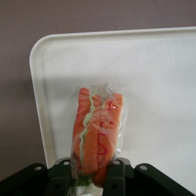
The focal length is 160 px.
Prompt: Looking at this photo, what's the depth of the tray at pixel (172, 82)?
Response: ~207 millimetres.

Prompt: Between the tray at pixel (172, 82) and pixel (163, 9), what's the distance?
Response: ~91 millimetres.

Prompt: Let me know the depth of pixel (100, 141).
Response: ~126 millimetres.

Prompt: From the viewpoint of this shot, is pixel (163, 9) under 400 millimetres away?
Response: Yes.

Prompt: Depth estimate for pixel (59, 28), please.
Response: ~204 millimetres.

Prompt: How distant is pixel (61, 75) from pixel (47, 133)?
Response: ~85 millimetres.

